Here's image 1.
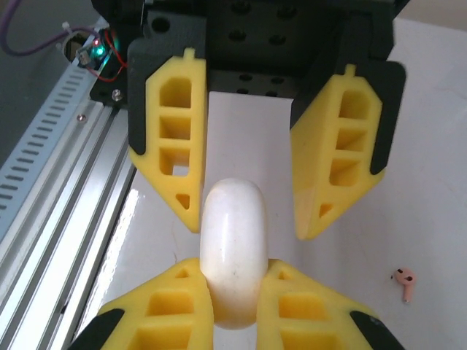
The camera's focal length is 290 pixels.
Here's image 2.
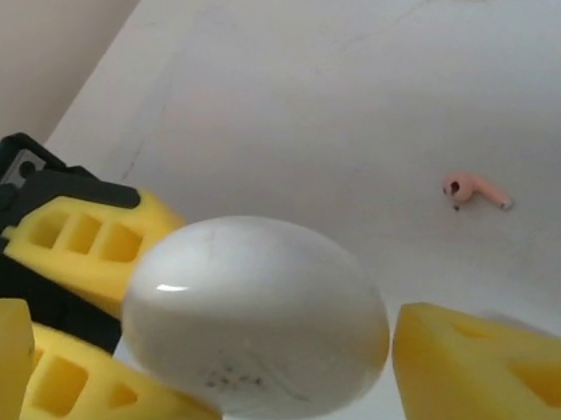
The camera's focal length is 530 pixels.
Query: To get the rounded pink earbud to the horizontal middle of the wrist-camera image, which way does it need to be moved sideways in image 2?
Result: Left.
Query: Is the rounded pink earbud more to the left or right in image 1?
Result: Right.
